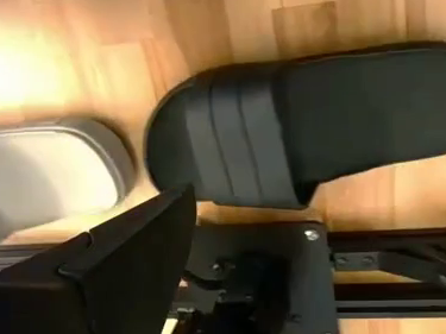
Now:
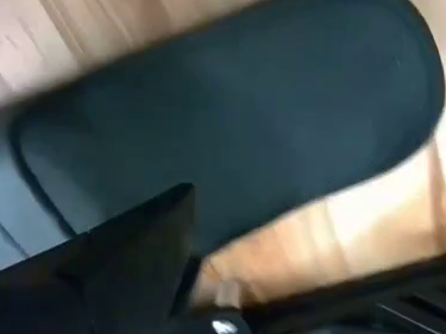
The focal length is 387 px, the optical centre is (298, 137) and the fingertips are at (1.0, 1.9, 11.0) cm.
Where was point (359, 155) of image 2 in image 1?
[426, 139]
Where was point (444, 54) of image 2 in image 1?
out of view
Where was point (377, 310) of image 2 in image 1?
[412, 248]
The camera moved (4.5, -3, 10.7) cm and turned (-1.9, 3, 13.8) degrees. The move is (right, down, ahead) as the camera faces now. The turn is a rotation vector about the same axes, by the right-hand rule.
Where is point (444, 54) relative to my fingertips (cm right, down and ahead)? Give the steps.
In image 1: out of view, so can't triangulate
Depth by eye ≈ 15.1 cm
Right of the camera = (x - centre x) * depth / focal length = (444 - 298) * 15.1 / 387 = 5.7 cm
Down from the camera = (y - centre y) * depth / focal length = (54 - 137) * 15.1 / 387 = -3.2 cm
From the fingertips = (right, down, depth) - fingertips = (5.7, -3.2, 15.1) - (1.0, 1.9, 11.0) = (4.7, -5.1, 4.1) cm
Would closing now pinch that exact spot? no
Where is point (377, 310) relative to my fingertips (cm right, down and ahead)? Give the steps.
In image 1: (412, 248)
Lens distortion: small
Without the rotation = (412, 248) rotated by (1.9, -3, -13.8) degrees = (411, 206)
Disparity in y = 206 - 310 = -104 px
Pixels from centre = 206 - 137 = 69 px
Depth = (focal length * move down - pixels from centre * move ahead) / disparity = (387 * (-3) - 69 * 10.7) / (-104) = (-1161 - 738.3) / (-104) = -1899.3 / (-104) = 18.3 cm
Right of the camera = (x - centre x) * depth / focal length = (377 - 298) * 18.3 / 387 = 3.7 cm
Down from the camera = (y - centre y) * depth / focal length = (310 - 137) * 18.3 / 387 = 8.2 cm
From the fingertips = (right, down, depth) - fingertips = (3.7, 8.2, 18.3) - (1.0, 1.9, 11.0) = (2.7, 6.3, 7.3) cm
Would closing now pinch that exact spot? no
